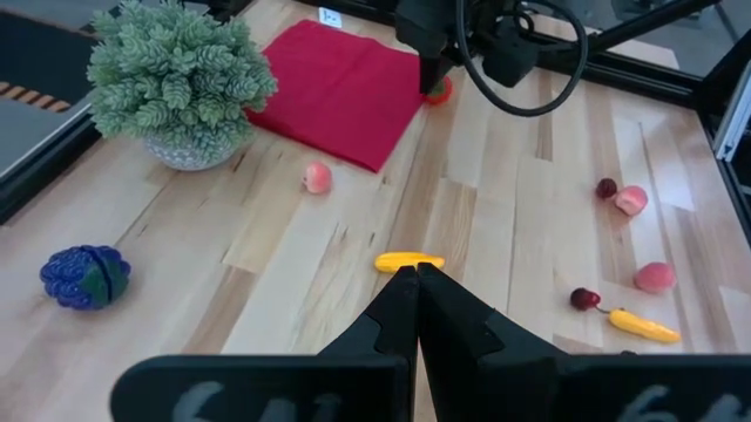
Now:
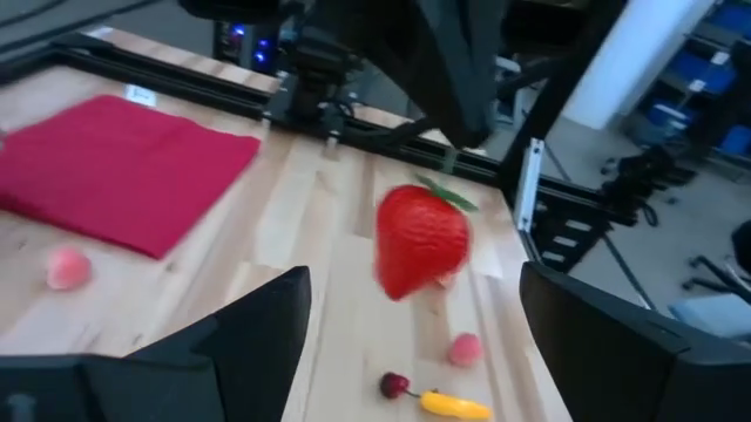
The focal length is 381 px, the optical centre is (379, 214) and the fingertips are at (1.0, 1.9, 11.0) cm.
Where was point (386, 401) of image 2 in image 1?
[576, 312]
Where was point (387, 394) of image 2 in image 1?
[578, 306]
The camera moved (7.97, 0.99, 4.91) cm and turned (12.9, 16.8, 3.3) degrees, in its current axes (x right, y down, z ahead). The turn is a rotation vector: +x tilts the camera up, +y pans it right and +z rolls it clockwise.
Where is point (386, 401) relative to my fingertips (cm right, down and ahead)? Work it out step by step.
Same point in image 1: (576, 312)
Lens distortion: small
Corrected for the turn = (576, 312) rotated by (-12.9, -16.8, -3.3) degrees = (467, 387)
Parallax in x = 467 - 386 = 81 px
Pixels from centre = 467 - 379 = 88 px
Depth = (focal length · move right - pixels from centre · move ahead) / parallax = (381 · 7.97 - 88 · 4.91) / 81 = (3036.57 - 432.08) / 81 = 2604.49 / 81 = 32.2 cm
Right of the camera = (x - centre x) · depth / focal length = (386 - 379) · 32.2 / 381 = 0.6 cm
Down from the camera = (y - centre y) · depth / focal length = (401 - 214) · 32.2 / 381 = 15.8 cm
From the fingertips = (right, down, depth) - fingertips = (0.6, 15.8, 32.2) - (1.0, 1.9, 11.0) = (-0.4, 13.9, 21.2) cm
Between the fingers? no
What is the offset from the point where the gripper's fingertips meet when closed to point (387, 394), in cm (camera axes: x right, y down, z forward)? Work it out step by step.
Same point in image 1: (578, 306)
Lens distortion: small
Corrected for the turn = (578, 306) rotated by (-12.9, -16.8, -3.3) degrees = (468, 380)
Parallax in x = 468 - 387 = 81 px
Pixels from centre = 468 - 379 = 89 px
Depth = (focal length · move right - pixels from centre · move ahead) / parallax = (381 · 7.97 - 89 · 4.91) / 81 = (3036.57 - 436.99) / 81 = 2599.58 / 81 = 32.1 cm
Right of the camera = (x - centre x) · depth / focal length = (387 - 379) · 32.1 / 381 = 0.7 cm
Down from the camera = (y - centre y) · depth / focal length = (394 - 214) · 32.1 / 381 = 15.2 cm
From the fingertips = (right, down, depth) - fingertips = (0.7, 15.2, 32.1) - (1.0, 1.9, 11.0) = (-0.3, 13.3, 21.1) cm
Between the fingers? no
